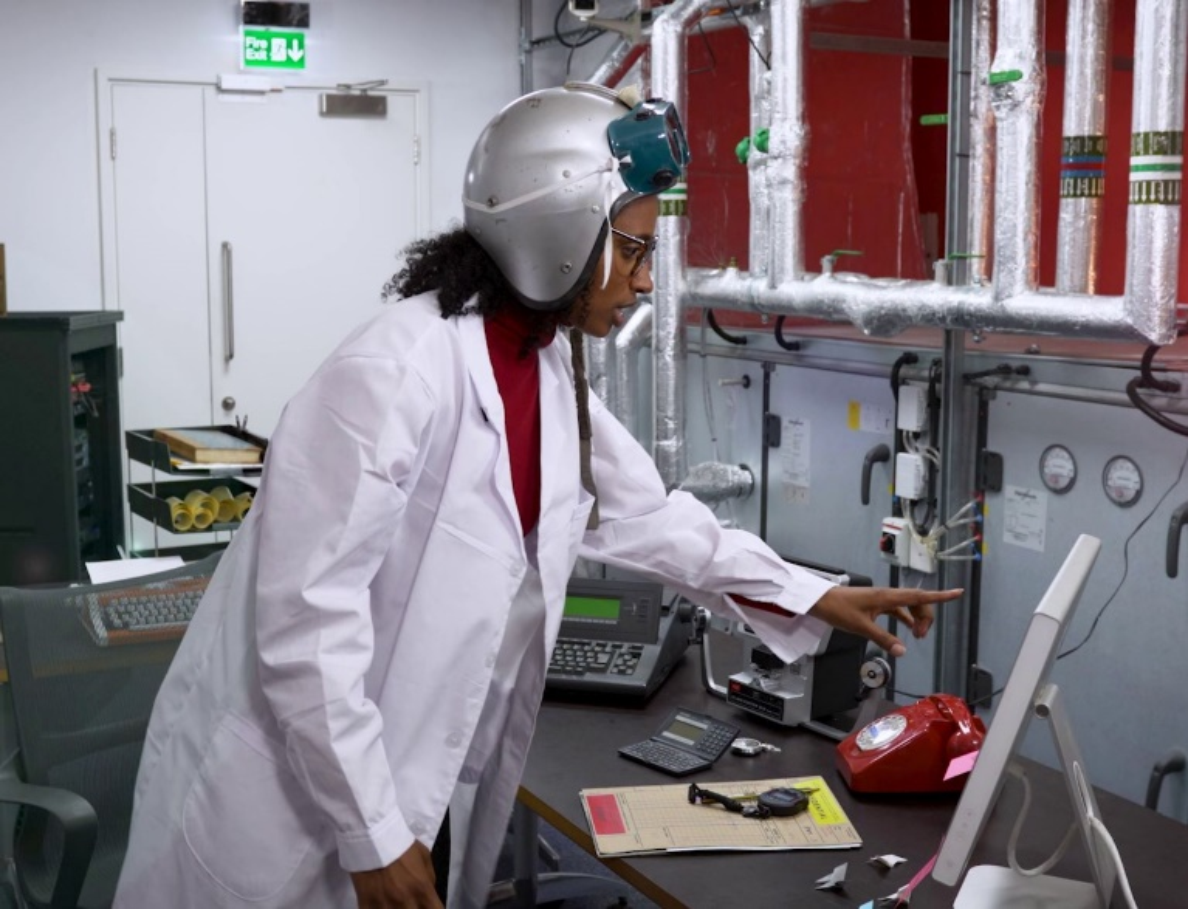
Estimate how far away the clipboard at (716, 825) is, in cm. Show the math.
Edge pixels: (585, 822), (844, 811)
Real size across the line of sight: about 32.5 cm
Size in the image = sqrt((844 - 585)^2 + (822 - 811)^2) = 259 px
Focal length: about 1310 px
Depth = focal length * real size / size in the image = 1310 * 32.5 / 259 = 164.4 cm
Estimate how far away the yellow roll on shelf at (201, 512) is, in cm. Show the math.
Edge pixels: (201, 490), (201, 529)
Real size across the line of sight: about 9.3 cm
Size in the image = 529 - 490 = 39 px
Depth = focal length * real size / size in the image = 1310 * 9.3 / 39 = 312.4 cm
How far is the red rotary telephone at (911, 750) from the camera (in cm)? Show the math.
Edge pixels: (838, 745), (982, 744)
Real size across the line of sight: about 19.1 cm
Size in the image = sqrt((982 - 838)^2 + (745 - 744)^2) = 144 px
Depth = focal length * real size / size in the image = 1310 * 19.1 / 144 = 173.8 cm
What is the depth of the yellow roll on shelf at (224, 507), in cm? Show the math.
Edge pixels: (221, 485), (229, 523)
Real size across the line of sight: about 9.1 cm
Size in the image = sqrt((229 - 221)^2 + (523 - 485)^2) = 39 px
Depth = focal length * real size / size in the image = 1310 * 9.1 / 39 = 305.7 cm
